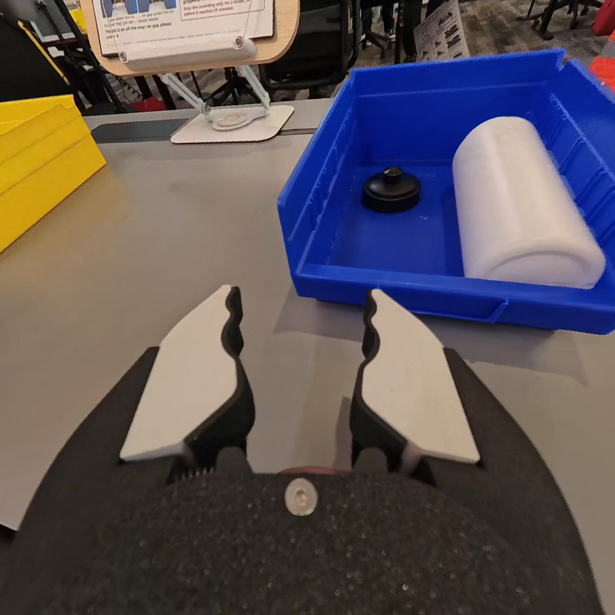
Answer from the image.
### Camera-to-spot at pixel [539, 89] range?
roughly 289 millimetres

### I'd like to know which is nearer the camera: the spot at pixel [433, 318] or the spot at pixel [610, 548].
the spot at pixel [610, 548]

### Is the separation between the spot at pixel [254, 6] and the camera under 800 millimetres? (Y/N)
Y

